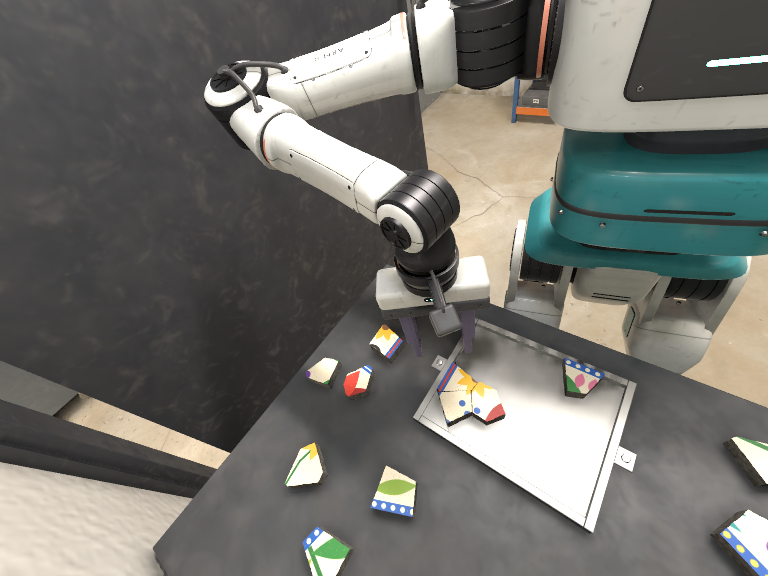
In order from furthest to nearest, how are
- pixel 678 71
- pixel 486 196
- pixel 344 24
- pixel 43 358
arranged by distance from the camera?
1. pixel 486 196
2. pixel 344 24
3. pixel 43 358
4. pixel 678 71

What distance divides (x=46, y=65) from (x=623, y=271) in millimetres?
875

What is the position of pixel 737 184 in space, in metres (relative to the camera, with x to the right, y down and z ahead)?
(0.366, -0.107, 0.338)

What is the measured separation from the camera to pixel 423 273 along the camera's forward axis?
0.33 meters

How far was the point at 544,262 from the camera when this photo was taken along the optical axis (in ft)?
2.04

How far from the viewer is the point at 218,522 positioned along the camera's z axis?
46.9 centimetres

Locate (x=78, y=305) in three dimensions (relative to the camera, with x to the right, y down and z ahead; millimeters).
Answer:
(-473, 27, 505)

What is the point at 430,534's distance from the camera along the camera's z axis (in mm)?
407

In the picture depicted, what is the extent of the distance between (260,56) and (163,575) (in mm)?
826

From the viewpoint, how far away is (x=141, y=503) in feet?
1.86

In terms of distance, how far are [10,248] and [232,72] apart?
374mm

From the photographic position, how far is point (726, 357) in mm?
1172

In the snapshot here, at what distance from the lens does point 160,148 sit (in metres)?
0.51

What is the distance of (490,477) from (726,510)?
250 mm

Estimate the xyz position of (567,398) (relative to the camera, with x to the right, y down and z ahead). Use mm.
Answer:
(261, 157, 464)

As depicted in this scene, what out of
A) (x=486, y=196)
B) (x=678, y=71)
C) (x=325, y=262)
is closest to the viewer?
(x=678, y=71)

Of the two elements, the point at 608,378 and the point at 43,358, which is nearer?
the point at 608,378

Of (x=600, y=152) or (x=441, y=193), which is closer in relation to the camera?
(x=441, y=193)

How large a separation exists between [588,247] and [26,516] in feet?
2.89

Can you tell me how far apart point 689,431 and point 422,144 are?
948 millimetres

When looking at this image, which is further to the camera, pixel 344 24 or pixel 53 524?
pixel 344 24

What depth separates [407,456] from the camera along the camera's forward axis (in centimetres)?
46.8

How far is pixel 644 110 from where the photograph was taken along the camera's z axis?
1.012 feet
